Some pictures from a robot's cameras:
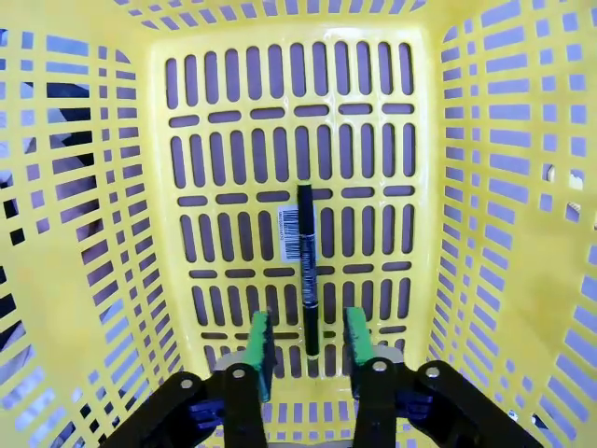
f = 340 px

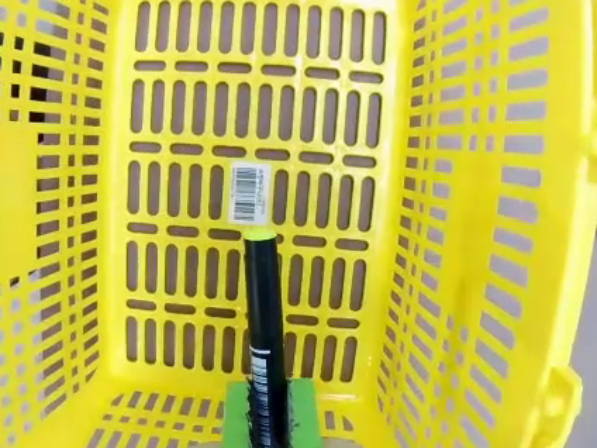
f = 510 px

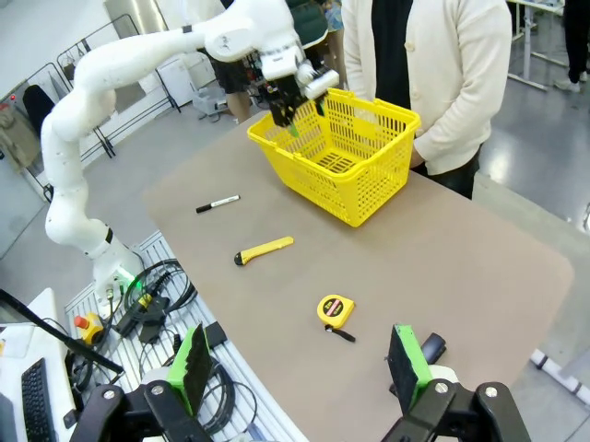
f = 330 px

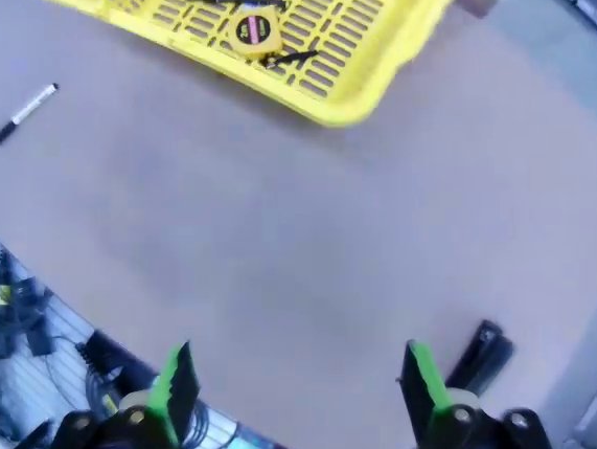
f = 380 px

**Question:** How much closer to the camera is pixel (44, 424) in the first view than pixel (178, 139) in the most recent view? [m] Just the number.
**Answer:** 0.316

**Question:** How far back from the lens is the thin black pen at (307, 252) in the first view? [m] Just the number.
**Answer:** 0.215

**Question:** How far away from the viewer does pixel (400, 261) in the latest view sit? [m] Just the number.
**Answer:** 0.413

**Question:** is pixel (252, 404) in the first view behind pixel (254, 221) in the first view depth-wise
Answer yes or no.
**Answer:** no

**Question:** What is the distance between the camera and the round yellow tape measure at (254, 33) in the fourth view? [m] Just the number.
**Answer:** 0.381

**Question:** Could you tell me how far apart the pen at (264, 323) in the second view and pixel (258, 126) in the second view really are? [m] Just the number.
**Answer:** 0.206

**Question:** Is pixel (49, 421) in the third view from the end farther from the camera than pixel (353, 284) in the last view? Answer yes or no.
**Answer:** no

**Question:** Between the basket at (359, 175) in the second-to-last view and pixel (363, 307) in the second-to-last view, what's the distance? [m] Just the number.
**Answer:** 0.247

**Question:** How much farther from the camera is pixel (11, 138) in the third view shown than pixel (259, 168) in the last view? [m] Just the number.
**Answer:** 2.232

